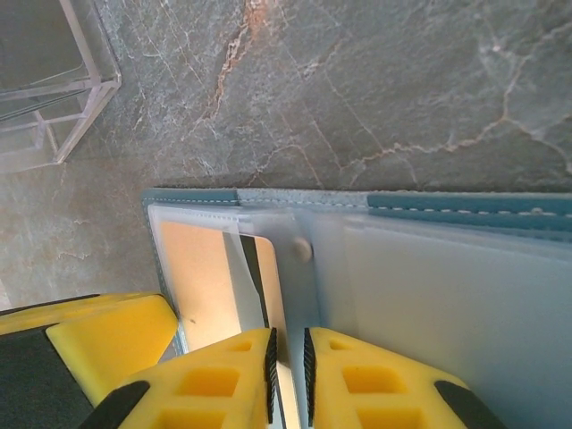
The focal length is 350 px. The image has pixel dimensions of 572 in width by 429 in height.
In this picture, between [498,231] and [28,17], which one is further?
[28,17]

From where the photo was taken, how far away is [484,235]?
61 millimetres

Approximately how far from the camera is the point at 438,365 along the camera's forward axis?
0.072 m

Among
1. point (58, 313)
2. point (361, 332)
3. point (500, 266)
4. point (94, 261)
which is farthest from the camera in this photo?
point (94, 261)

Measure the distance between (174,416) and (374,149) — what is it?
62 mm

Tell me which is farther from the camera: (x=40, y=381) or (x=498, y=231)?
(x=40, y=381)

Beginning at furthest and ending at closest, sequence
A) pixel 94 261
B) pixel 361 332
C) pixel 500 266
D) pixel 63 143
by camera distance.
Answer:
pixel 94 261 → pixel 63 143 → pixel 361 332 → pixel 500 266

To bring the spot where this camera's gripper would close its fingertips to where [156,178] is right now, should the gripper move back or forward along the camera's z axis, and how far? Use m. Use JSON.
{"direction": "forward", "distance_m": 0.040}

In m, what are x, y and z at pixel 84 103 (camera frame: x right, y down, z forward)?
(-0.078, -0.041, 0.132)

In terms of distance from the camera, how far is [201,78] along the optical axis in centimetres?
10.2

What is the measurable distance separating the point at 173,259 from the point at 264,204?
0.055 m

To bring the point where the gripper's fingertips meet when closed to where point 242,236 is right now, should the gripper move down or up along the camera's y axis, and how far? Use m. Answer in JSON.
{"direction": "up", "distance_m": 0.028}

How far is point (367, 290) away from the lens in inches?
3.12

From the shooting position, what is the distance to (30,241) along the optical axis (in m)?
0.295

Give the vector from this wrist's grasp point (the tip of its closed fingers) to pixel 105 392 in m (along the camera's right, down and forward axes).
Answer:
(-0.055, 0.018, 0.008)

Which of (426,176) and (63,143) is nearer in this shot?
(426,176)

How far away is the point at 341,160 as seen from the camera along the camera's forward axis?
0.261ft

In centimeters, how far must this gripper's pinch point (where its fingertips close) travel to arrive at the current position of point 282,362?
1.0

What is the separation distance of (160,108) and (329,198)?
0.072 m

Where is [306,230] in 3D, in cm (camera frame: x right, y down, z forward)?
(0.4, 0.5, 8.8)

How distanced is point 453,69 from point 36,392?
12.9 cm

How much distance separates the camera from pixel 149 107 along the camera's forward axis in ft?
0.403

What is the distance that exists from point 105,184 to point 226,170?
91 millimetres

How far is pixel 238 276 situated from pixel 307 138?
0.156ft

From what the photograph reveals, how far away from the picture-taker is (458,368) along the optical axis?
6.9cm

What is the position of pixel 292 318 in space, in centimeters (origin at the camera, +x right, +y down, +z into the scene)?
(0.1, 2.8, 9.3)

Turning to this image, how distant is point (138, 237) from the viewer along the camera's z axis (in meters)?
0.158
